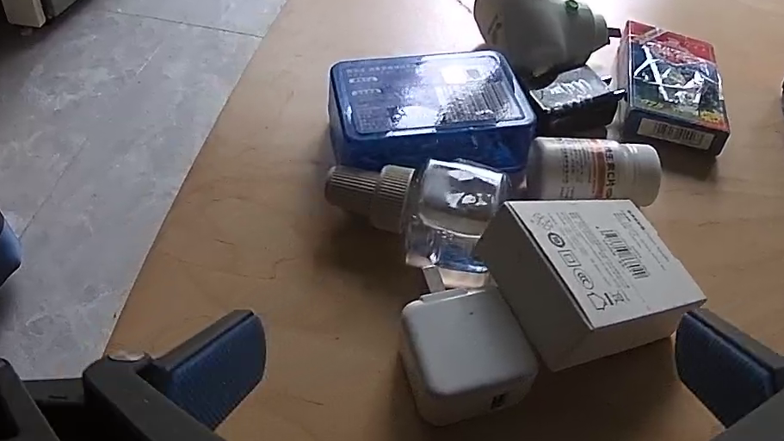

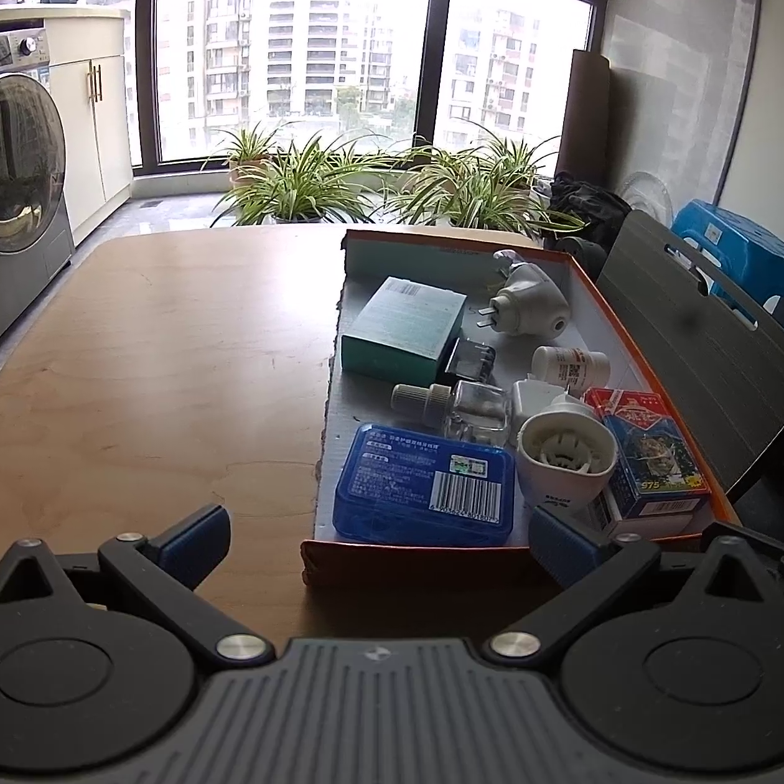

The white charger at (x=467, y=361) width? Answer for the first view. 4 cm.
